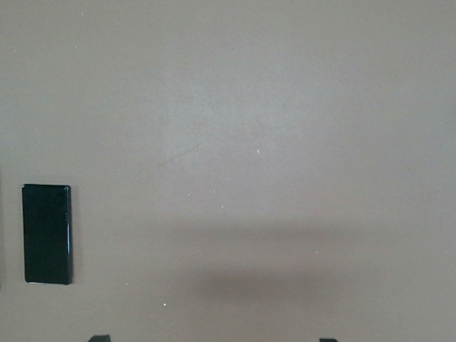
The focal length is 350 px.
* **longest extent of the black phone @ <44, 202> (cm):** 15.6
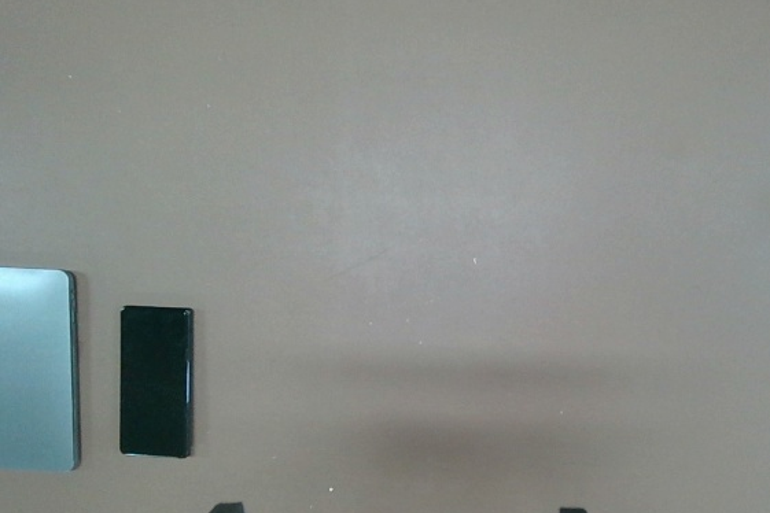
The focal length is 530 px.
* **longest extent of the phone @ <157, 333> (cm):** 15.6
